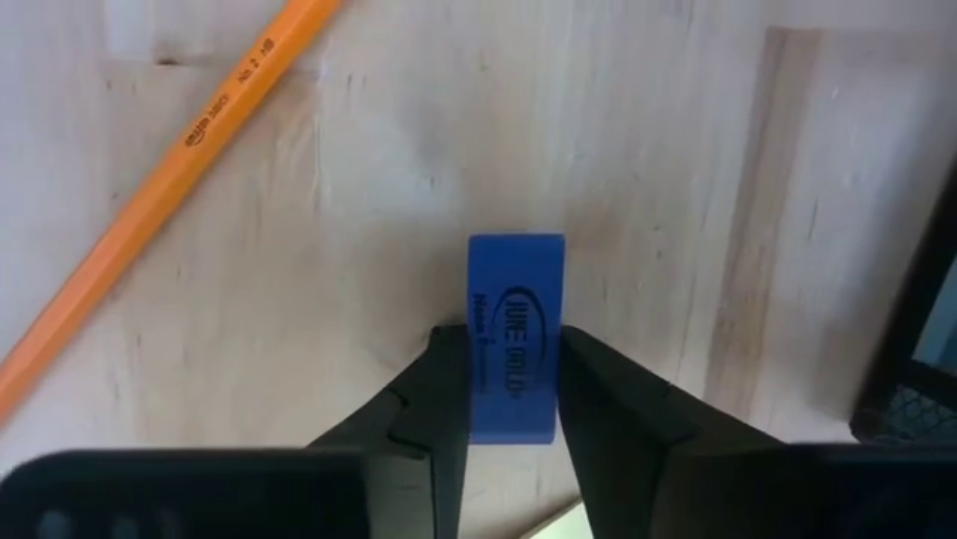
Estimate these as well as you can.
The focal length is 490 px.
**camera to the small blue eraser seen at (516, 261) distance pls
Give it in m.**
It's 0.090 m away.

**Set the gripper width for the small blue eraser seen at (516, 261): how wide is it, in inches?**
0.7 in or so.

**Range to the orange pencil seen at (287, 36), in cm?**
Estimated at 8.5 cm.

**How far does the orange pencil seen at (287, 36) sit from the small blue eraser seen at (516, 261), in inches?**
2.2 in

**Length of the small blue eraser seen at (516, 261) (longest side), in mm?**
It measures roughly 41 mm.

